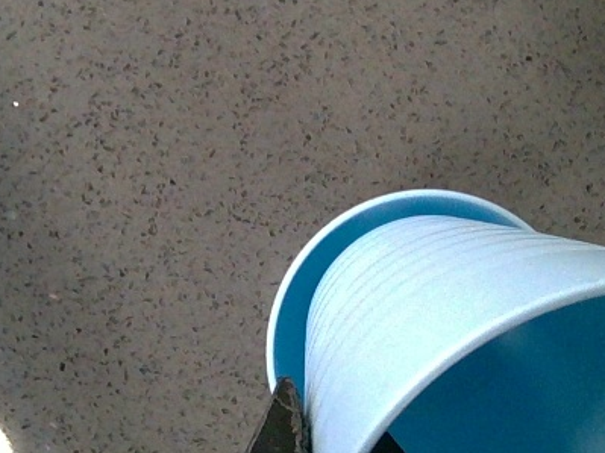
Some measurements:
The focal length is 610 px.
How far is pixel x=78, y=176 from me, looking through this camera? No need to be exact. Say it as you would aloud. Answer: Twenty-two centimetres.
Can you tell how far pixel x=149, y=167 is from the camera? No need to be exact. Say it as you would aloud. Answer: Twenty-two centimetres.
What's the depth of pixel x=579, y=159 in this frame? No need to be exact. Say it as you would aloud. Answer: Twenty-three centimetres.
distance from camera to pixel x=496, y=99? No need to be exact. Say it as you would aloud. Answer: Twenty-three centimetres.
